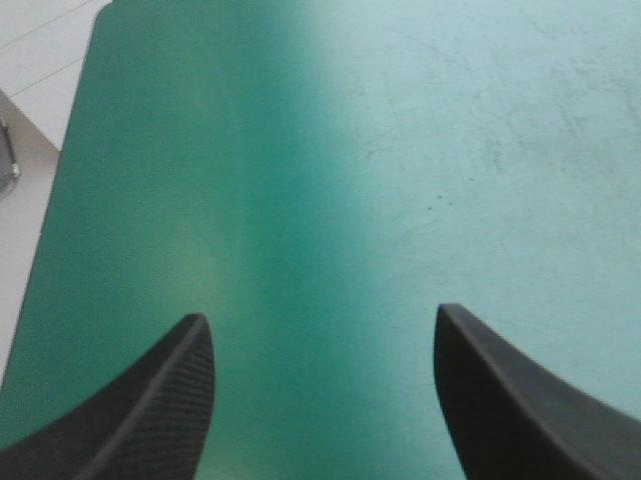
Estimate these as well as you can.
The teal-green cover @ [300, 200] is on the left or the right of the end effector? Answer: Left
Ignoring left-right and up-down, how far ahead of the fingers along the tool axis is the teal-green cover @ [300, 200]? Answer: Approximately 310 mm
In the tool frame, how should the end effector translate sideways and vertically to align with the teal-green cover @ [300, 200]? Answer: 13 mm to the left, then 70 mm down
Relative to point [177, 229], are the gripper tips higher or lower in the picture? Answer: Lower
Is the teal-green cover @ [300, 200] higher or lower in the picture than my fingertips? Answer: Higher
